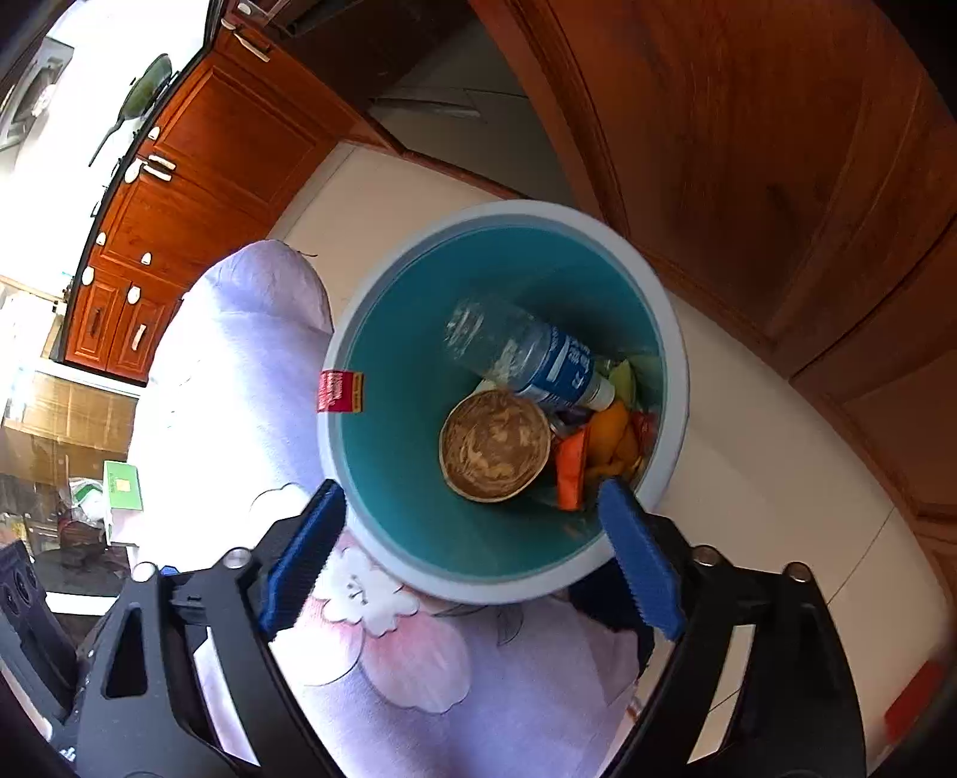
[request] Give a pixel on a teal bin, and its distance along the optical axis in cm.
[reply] (389,336), 28 centimetres
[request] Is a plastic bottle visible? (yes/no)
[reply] Yes
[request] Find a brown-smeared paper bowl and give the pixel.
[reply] (496,445)
